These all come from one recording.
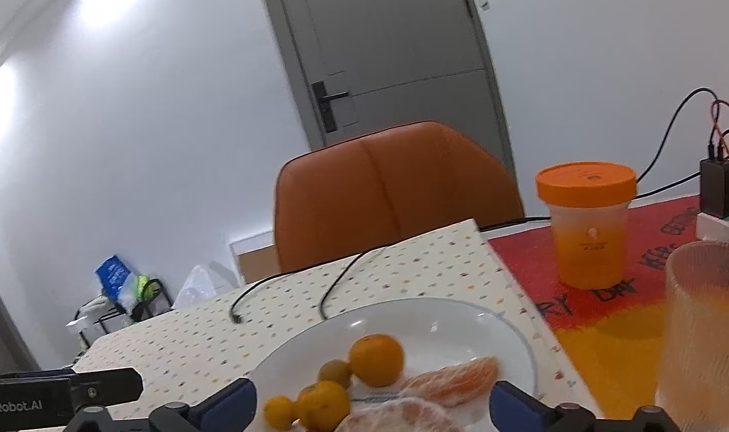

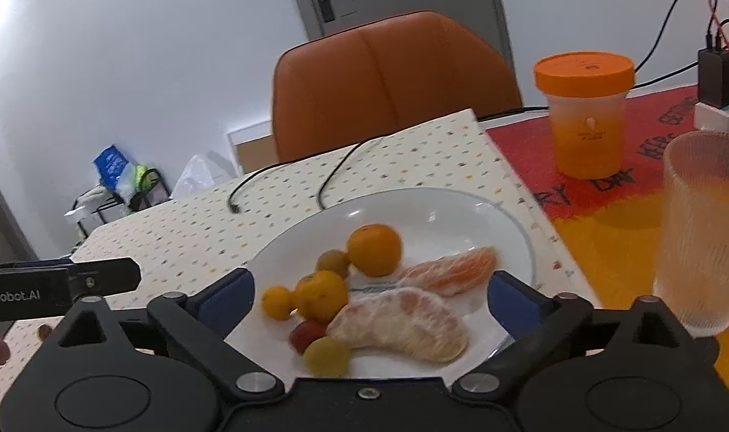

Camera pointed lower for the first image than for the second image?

no

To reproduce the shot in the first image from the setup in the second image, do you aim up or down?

up

